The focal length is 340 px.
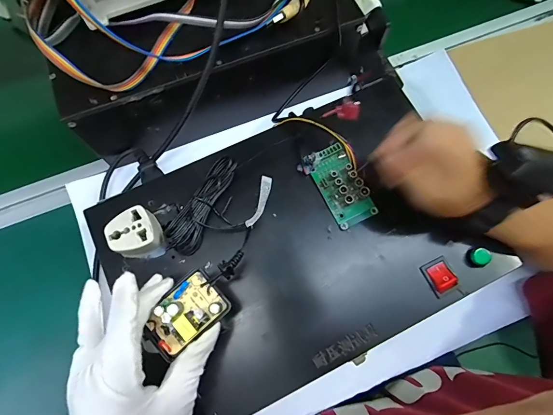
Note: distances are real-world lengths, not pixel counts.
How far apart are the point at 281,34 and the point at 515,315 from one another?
14.02 inches

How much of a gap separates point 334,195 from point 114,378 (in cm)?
22.7

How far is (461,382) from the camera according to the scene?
283 millimetres

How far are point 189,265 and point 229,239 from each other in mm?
44

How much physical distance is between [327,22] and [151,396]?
34.6 centimetres

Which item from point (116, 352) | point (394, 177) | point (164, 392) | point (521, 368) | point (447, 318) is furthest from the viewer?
point (521, 368)

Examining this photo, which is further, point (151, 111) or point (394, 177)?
point (151, 111)

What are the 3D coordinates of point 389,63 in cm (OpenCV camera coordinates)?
(14.3, -18.2, 43.1)

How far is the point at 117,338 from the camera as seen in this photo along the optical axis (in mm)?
204

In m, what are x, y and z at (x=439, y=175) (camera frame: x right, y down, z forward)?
(0.116, -0.023, 0.244)

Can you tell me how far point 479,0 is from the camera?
1.645 feet

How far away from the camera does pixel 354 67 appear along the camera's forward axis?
429 millimetres

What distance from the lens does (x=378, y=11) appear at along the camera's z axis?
414 millimetres

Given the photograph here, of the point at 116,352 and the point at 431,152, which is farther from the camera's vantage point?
the point at 431,152

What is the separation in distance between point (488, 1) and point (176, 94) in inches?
18.52

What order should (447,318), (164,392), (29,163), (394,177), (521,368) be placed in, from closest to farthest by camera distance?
(164,392) < (394,177) < (447,318) < (521,368) < (29,163)

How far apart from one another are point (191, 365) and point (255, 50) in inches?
10.75

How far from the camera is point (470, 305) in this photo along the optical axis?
349mm

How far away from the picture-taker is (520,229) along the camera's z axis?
291 millimetres

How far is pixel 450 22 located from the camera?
23.31 inches

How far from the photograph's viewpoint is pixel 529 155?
246 millimetres

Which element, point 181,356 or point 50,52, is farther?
point 50,52

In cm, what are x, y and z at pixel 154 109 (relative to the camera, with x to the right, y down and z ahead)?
(-11.9, -9.5, 33.3)
